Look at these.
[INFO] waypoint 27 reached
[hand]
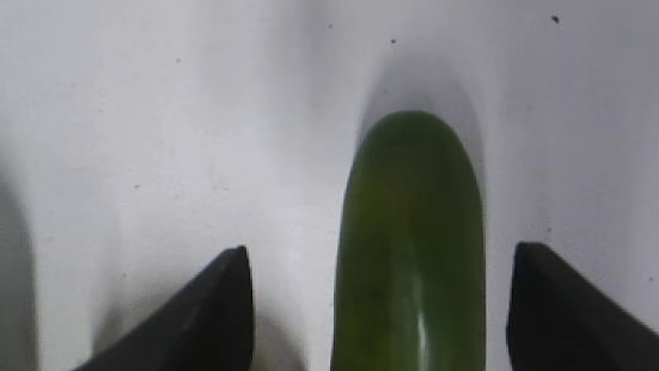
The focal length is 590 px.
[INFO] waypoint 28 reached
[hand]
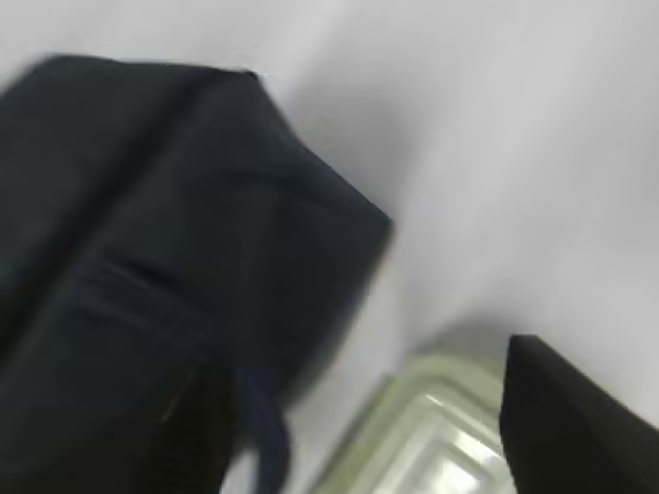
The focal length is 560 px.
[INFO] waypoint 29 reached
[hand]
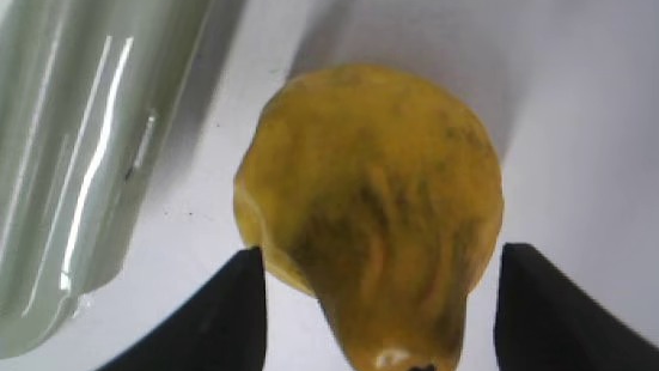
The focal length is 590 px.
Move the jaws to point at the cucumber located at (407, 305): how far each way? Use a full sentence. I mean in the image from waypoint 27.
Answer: In its own frame, the gripper should go toward the cucumber located at (407, 305) by 0.007 metres right and 0.023 metres down.
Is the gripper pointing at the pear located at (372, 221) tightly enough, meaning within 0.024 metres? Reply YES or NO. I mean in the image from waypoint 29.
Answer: YES
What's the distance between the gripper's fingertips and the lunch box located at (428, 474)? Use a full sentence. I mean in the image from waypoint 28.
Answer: The gap between the jaw tips and the lunch box located at (428, 474) is about 0.158 metres.
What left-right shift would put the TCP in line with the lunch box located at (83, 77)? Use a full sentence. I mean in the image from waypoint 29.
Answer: The horizontal offset in the image from the tool tip to the lunch box located at (83, 77) is 0.062 metres left.
